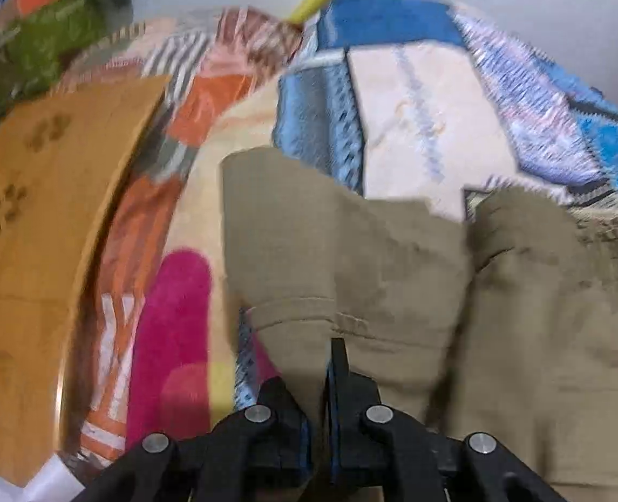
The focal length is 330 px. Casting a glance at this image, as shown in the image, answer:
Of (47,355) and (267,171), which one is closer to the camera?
(267,171)

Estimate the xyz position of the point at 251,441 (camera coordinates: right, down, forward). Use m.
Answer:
(-0.014, 0.045, 0.068)

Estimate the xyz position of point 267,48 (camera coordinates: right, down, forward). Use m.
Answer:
(-0.082, -0.395, 0.558)

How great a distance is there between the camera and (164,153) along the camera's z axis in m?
0.418

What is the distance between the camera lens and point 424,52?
33.6cm

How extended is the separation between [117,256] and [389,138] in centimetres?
27.4

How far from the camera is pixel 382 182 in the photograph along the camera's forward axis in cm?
26.7

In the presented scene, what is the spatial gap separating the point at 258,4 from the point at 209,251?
3.893 feet

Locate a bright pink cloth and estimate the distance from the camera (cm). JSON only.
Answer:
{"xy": [180, 345], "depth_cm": 17.3}

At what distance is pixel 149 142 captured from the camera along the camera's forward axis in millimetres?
411

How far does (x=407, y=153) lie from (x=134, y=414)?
0.932ft

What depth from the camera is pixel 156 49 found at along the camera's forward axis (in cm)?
49.6

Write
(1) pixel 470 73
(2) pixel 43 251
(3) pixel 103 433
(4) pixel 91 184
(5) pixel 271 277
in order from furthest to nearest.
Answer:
(1) pixel 470 73, (4) pixel 91 184, (2) pixel 43 251, (3) pixel 103 433, (5) pixel 271 277

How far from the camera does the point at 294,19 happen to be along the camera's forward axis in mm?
1019

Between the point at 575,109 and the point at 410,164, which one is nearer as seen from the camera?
the point at 410,164

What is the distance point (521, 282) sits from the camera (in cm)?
12.5

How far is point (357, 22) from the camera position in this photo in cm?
40.9

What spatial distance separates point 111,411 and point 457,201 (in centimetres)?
34.3
